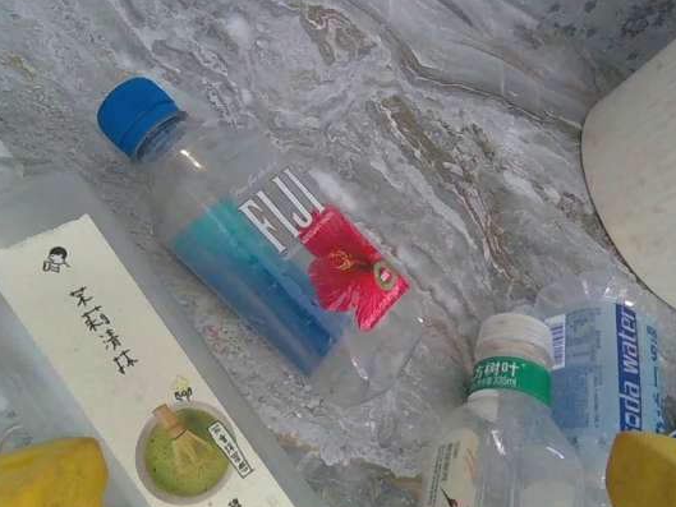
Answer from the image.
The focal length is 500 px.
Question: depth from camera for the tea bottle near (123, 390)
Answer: 14.7 centimeters

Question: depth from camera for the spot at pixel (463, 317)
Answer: 29.3 centimeters

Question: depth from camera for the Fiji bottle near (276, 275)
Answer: 19.4 centimeters

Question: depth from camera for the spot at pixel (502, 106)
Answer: 38.8 centimeters

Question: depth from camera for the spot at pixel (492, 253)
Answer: 32.3 centimeters

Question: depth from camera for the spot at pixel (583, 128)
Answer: 42.6 centimeters

